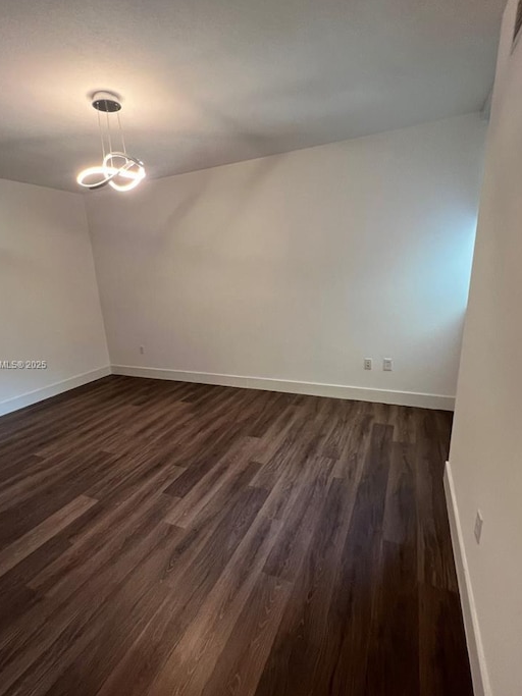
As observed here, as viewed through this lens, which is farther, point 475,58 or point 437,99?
point 437,99

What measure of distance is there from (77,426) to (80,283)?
214cm

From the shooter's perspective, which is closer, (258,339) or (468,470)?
(468,470)

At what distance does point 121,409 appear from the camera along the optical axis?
360 cm

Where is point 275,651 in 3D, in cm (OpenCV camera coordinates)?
(5, 118, 123)

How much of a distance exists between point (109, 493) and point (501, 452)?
2201mm

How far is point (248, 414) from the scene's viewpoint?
11.1ft

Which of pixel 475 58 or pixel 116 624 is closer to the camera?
pixel 116 624

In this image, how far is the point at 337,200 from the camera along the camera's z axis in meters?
3.33

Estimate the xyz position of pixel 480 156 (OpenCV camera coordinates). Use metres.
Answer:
(1.73, -1.51, 2.86)

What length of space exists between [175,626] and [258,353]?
2.91m

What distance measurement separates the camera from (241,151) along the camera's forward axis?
128 inches

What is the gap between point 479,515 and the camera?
1356mm

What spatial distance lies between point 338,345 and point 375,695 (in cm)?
283

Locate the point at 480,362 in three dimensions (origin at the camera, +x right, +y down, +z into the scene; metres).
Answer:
(0.97, 0.07, 1.55)

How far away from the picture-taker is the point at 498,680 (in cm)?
96

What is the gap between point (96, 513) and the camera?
1981 mm

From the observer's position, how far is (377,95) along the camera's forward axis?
7.82ft

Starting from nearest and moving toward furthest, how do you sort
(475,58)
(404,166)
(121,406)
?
(475,58), (404,166), (121,406)

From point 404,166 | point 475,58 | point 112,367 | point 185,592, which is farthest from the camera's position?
point 112,367

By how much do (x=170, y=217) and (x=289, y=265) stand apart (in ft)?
5.17

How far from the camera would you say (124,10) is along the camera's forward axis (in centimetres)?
146

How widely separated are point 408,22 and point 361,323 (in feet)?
7.31
